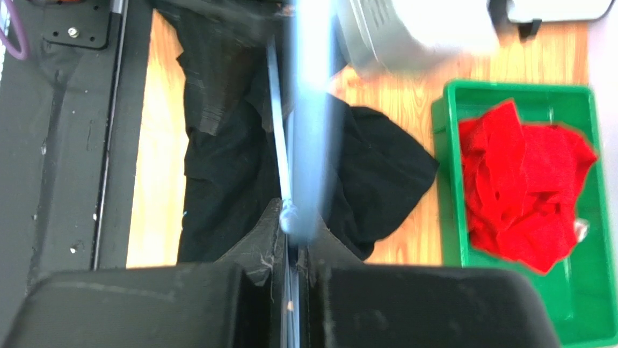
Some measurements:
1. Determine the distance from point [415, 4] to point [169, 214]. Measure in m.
0.401 metres.
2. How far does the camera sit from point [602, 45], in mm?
590 millimetres.
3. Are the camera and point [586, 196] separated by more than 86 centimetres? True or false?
False.
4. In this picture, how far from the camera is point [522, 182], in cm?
41.2 centimetres.
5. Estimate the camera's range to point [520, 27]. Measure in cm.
57.2 centimetres.
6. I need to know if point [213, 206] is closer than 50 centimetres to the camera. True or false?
True.
